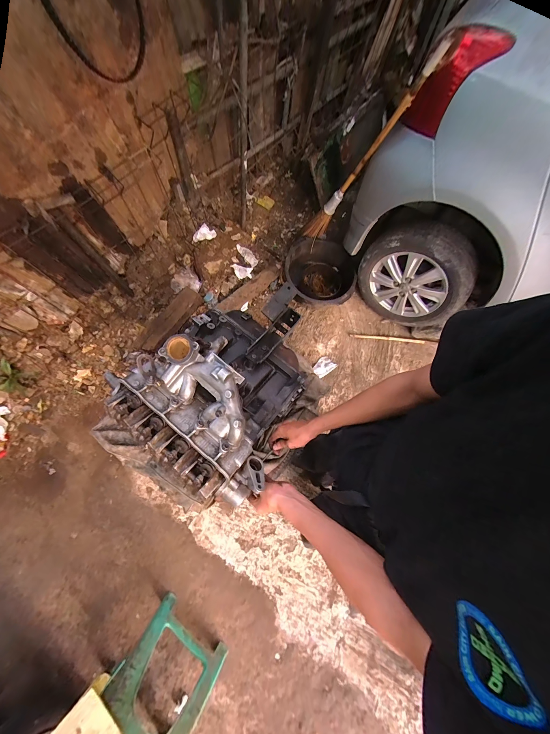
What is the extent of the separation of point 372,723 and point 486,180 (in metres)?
2.01

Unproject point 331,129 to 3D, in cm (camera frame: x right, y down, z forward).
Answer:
(36.3, -153.5, 162.3)

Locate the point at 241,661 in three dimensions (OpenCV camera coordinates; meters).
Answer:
(-0.131, 1.133, 0.969)

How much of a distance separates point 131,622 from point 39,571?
46.1cm

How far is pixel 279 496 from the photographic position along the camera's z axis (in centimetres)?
50.8

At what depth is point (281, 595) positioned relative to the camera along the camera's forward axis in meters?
1.07

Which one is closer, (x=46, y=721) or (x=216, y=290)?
(x=46, y=721)

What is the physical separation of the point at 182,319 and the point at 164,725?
1647mm

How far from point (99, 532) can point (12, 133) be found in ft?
4.78

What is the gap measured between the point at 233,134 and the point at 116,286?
95.7cm

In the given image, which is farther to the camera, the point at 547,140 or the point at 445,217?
the point at 445,217

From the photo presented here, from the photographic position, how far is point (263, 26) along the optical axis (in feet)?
3.34

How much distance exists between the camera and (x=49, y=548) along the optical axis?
1.11 meters

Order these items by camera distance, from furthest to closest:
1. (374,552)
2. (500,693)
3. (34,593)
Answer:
1. (34,593)
2. (374,552)
3. (500,693)

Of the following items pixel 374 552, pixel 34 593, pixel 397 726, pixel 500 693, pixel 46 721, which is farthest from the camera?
pixel 34 593

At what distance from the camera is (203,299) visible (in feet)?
4.89

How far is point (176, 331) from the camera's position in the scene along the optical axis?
1.45m

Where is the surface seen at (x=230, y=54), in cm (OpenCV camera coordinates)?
(-16.4, -116.5, 93.8)

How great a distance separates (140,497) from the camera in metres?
1.19

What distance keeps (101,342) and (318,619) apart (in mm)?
1673

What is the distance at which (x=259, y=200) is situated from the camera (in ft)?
5.63

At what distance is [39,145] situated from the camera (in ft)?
2.45

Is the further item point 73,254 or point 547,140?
point 73,254
